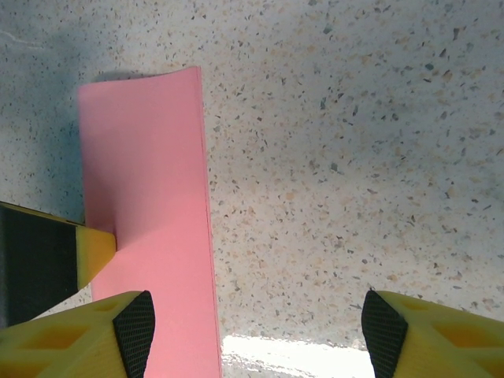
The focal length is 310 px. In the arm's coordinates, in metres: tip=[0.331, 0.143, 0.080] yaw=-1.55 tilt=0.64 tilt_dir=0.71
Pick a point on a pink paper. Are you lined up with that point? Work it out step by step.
Pink paper: pixel (142, 129)
Going straight down, the gripper lands at: (317, 262)
Offset right in the image ≈ -0.115 m
Offset up in the image ≈ 0.080 m
Image right, in the arm's axes = (cos(yaw), sin(yaw)) = (cos(-1.55), sin(-1.55)) = (0.021, -1.000)
Image up, in the arm's axes = (-sin(yaw), cos(yaw)) = (1.000, 0.021)
Move = offset right × image right + offset up × image up = -0.115 × (0.021, -1.000) + 0.080 × (1.000, 0.021) = (0.078, 0.117) m
New position = tip + move = (0.331, 0.143) + (0.078, 0.117) = (0.409, 0.260) m
Distance to move = √(0.078² + 0.117²) = 0.141 m
Lined up (within 0.02 m)? 0.141 ≥ 0.02, so no
